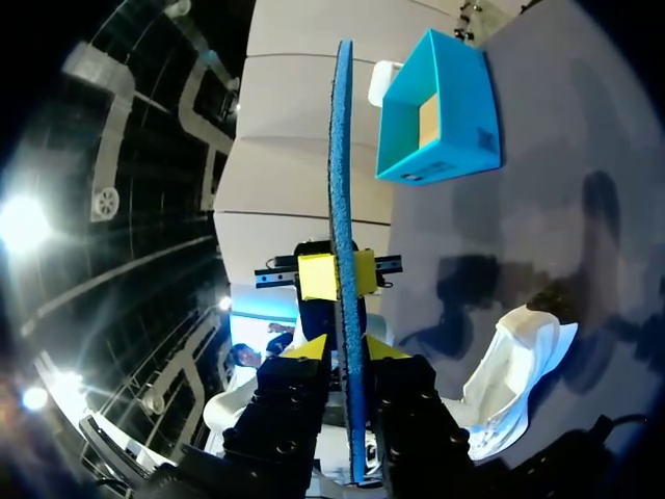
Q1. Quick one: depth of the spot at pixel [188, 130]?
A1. approximately 3.269m

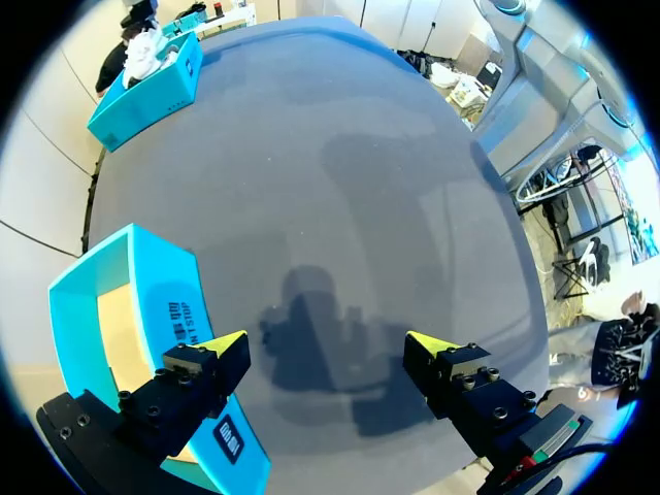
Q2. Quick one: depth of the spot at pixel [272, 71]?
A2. approximately 0.409m

